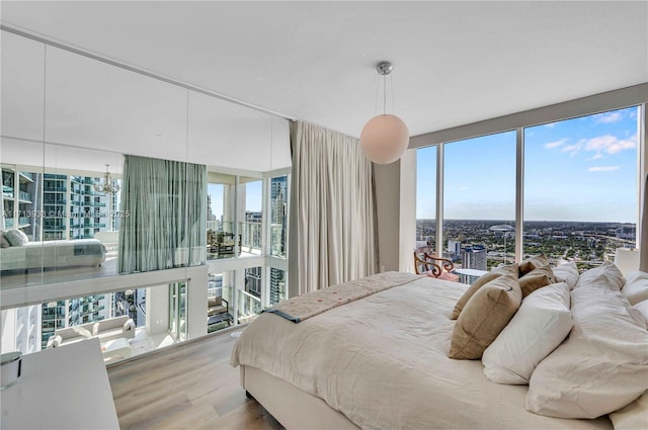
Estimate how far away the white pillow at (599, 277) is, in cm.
170.0
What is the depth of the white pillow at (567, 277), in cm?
192.8
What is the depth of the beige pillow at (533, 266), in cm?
190.4
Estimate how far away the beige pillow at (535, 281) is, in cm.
156.1
